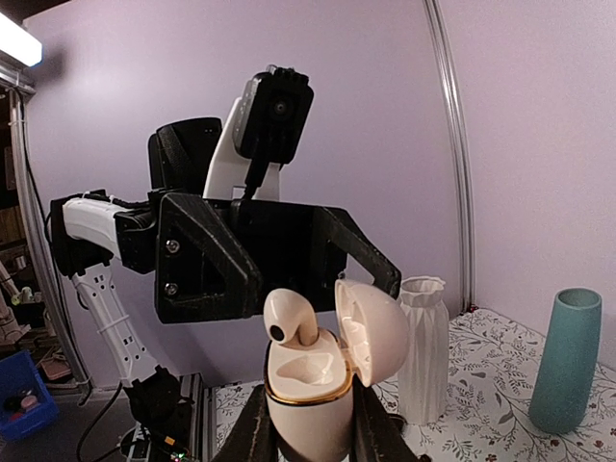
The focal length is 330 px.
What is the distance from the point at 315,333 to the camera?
0.092m

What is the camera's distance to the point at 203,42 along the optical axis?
0.596 metres

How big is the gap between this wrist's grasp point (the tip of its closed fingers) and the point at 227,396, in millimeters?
612

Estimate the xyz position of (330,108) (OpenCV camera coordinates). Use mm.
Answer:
(47, -266, 687)

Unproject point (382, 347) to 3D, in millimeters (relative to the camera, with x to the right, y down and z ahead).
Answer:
(18, 30, 77)

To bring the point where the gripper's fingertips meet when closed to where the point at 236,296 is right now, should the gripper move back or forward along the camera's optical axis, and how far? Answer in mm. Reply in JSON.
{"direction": "forward", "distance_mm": 17}

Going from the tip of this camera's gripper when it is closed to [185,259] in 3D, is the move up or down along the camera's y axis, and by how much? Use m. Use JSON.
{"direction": "up", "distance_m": 0.038}

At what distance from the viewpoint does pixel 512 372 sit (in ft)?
1.660

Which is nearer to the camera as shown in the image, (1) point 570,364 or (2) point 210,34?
(1) point 570,364

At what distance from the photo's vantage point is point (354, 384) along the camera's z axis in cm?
8.5

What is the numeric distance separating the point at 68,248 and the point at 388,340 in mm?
488

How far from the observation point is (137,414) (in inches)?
16.56

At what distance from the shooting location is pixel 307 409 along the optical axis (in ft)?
0.217

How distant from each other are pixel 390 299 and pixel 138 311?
700mm

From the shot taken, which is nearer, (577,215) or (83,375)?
(577,215)

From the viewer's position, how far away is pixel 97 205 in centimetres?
34.3

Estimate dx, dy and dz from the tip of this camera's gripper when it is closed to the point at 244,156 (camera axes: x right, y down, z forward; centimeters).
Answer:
(-3.7, -9.3, 8.5)

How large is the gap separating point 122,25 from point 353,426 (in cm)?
80.0

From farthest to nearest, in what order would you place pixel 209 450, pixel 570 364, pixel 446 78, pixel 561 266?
pixel 446 78
pixel 561 266
pixel 209 450
pixel 570 364

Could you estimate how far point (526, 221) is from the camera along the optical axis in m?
0.613

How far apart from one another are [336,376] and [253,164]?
142mm

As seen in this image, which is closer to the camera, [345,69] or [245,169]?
[245,169]

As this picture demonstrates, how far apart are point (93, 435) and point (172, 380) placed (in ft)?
0.855

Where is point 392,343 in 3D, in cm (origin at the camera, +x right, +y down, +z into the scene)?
(2.1, 2.9, 7.8)

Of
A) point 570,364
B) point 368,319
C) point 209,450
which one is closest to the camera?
point 368,319

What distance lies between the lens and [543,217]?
0.565 metres

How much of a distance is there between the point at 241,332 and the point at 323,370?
2.216 ft
